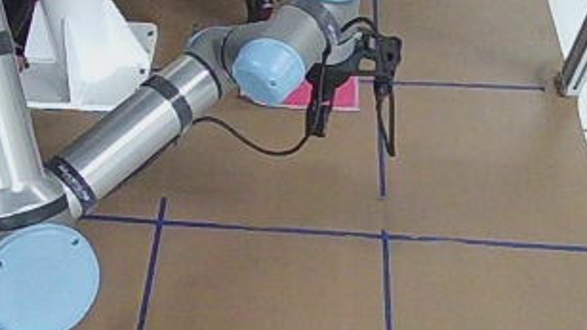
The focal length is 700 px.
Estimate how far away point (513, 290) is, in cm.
118.0
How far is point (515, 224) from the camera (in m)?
1.259
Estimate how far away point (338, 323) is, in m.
1.141
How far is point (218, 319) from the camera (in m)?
1.142
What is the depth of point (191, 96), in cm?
87.9
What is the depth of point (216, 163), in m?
1.338
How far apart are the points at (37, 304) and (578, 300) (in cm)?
89.9
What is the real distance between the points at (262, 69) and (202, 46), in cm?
14.3
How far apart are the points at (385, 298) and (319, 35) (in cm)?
50.2
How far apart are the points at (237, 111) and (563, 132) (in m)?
0.646
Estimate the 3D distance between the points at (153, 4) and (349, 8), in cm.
90.1
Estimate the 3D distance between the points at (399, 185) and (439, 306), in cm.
25.9
